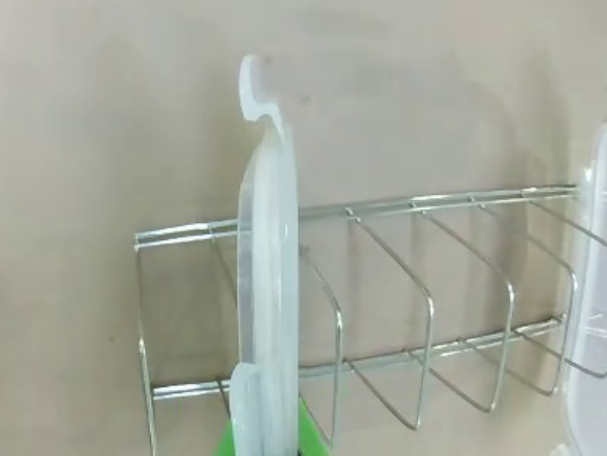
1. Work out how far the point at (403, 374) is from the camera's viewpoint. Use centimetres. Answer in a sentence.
It's roughly 33.5 centimetres from the lens.
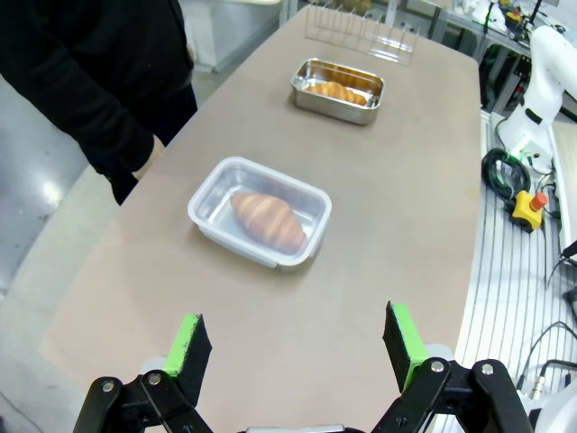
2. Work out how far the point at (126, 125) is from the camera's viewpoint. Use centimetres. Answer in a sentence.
It's roughly 49.6 centimetres from the lens.
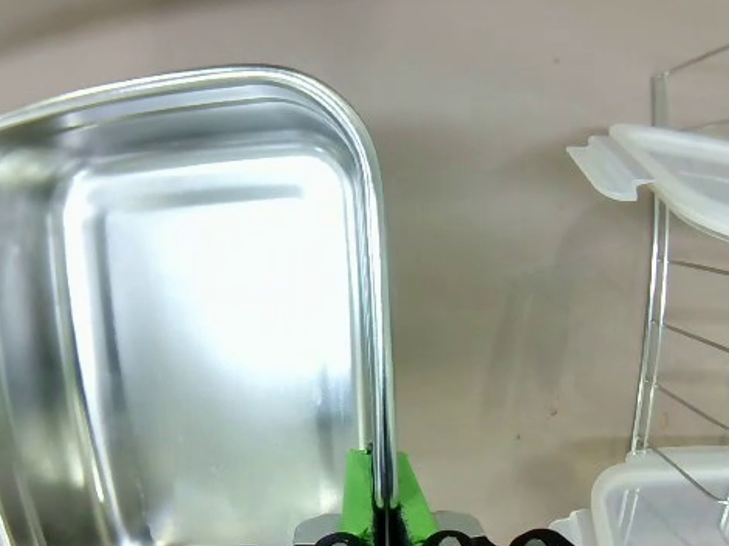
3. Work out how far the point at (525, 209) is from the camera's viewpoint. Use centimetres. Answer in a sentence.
It's roughly 31.1 centimetres from the lens.
